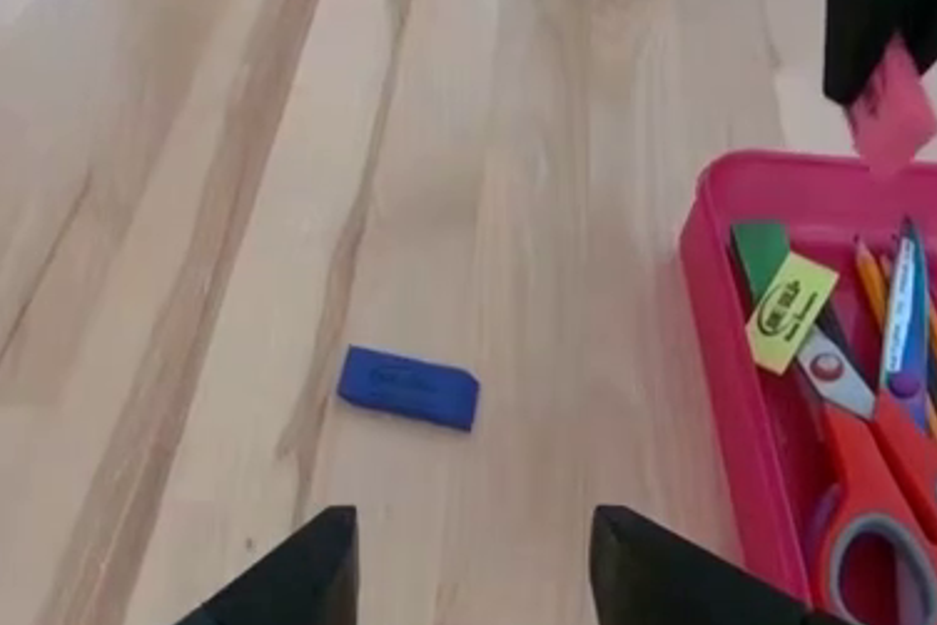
Treating the image as a 2D array with row 0 at the bottom, is the red scissors in a higher-numbered row than the pink eraser at [893, 118]?
No

If a level laser beam moves upward across the image from its bottom, which of the red scissors or the pink eraser at [893, 118] does it cross first?
The red scissors

From the wrist camera's view, if the gripper slides right, is it moving toward or away from the pink eraser at [893, 118]?
Toward

